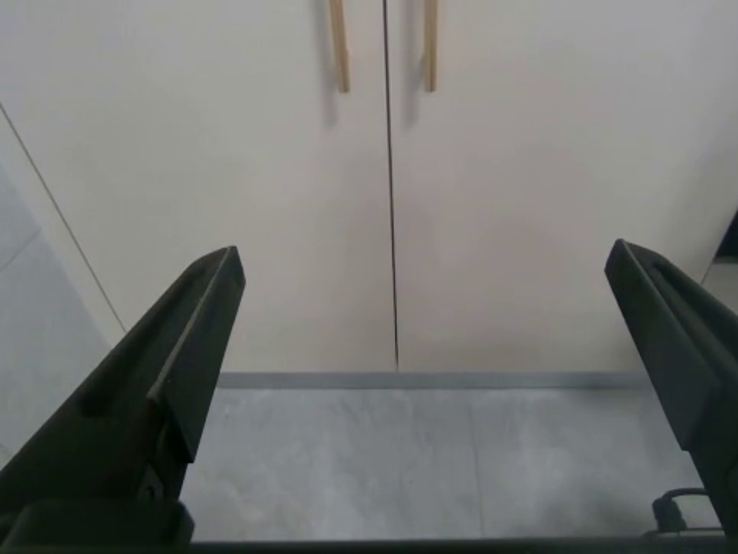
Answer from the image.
am i right that the doors at (546, 185) is further from camera than the point at (511, 310)
no

Which one is more in the foreground, the point at (60, 233) or the point at (606, 90)? Tell me briefly.
The point at (606, 90) is closer.

Can you measure the point at (60, 233) to the doors at (546, 185)? Tell me briefly.
Around 22.1 inches.

